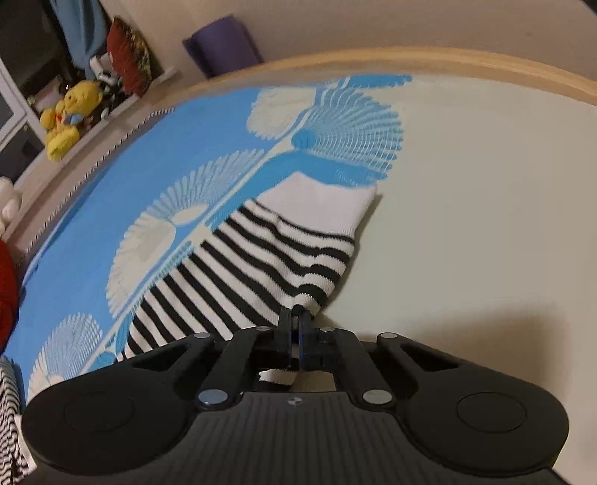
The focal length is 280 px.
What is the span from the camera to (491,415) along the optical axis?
0.042m

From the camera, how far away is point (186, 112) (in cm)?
64.2

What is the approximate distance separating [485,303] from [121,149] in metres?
1.061

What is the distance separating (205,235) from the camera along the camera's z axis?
0.896ft

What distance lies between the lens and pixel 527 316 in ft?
0.380

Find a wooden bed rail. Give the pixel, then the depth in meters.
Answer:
(447, 63), 0.267 meters

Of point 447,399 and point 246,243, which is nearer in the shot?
point 447,399

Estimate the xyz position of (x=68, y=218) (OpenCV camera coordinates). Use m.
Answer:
(-0.672, -0.097, 0.614)

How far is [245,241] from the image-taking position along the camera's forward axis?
8.74 inches

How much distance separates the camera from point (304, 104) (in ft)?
1.194

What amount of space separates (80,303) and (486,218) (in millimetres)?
486

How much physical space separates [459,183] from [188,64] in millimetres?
1137

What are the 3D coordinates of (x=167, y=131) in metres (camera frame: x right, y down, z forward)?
(-0.330, -0.306, 0.613)

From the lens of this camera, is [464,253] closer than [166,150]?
Yes

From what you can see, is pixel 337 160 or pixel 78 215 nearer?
pixel 337 160

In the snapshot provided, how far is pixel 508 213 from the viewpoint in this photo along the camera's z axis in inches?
6.16

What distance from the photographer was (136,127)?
92.2 centimetres

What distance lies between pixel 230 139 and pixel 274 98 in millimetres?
109
